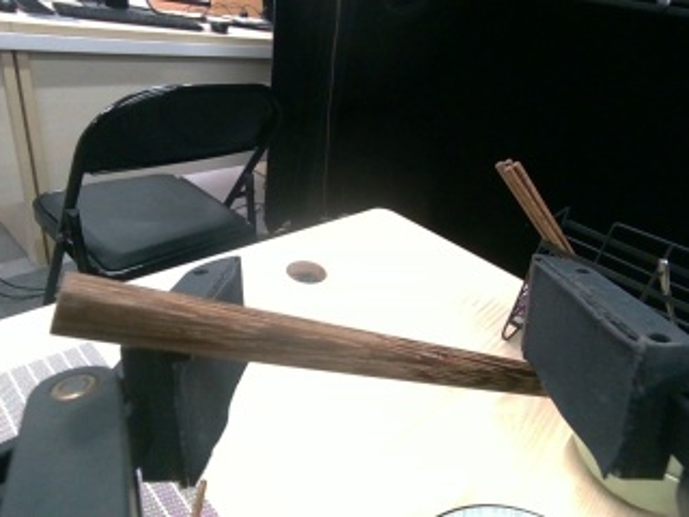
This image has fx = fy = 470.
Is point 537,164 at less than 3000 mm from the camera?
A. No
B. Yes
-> B
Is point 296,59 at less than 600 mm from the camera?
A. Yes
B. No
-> B
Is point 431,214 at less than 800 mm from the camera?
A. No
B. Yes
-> A
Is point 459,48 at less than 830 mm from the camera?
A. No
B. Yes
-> A
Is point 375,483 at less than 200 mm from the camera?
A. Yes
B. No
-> B
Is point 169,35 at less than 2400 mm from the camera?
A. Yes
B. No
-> A
